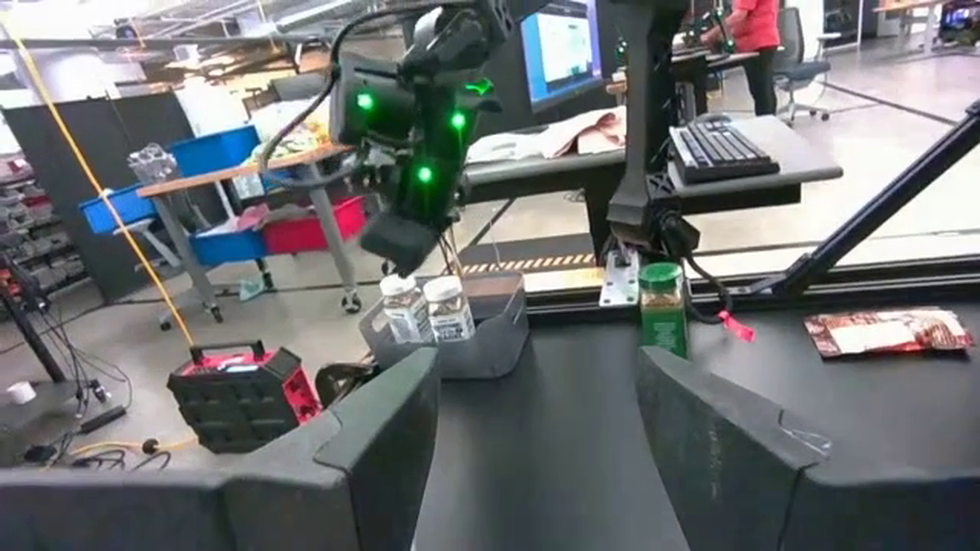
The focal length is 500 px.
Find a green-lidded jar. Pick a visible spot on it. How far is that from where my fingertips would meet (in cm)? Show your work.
Where the fingertips would meet: pixel (540, 366), depth ≈ 11.0 cm
Green-lidded jar: pixel (662, 274), depth ≈ 50.2 cm
Ahead = object depth - fingertip depth = 50.2 - 11.0 = 39.2 cm
Right of the fingertips ≈ 16.0 cm
Down from the fingertips ≈ -2.4 cm
Total distance = √(ahead² + right² + down²) = √(39.2² + 16.0² + (-2.4)²) = 42.4 cm
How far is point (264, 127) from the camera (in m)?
3.000
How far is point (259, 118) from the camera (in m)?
3.005
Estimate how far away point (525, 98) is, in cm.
98.1
